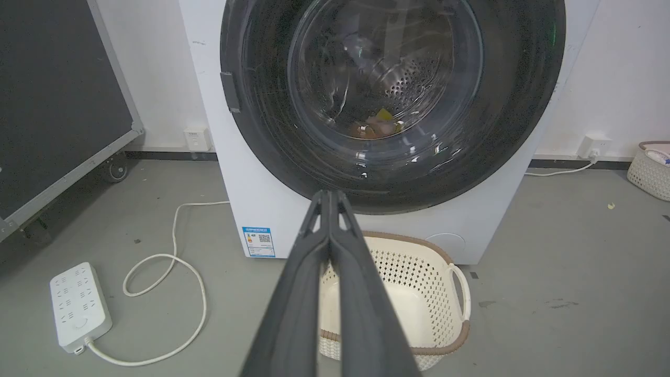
Estimate the offset from the camera to the washer in inches, expressed along x right, y down, z forward. Answer: 3.9, -5.8, 18.6
Determine the 3D coordinates of the blue sticker in the camera frame, defined as x right, y down, z forward, and express them in inches. Answer: -7.5, 5.1, 25.0
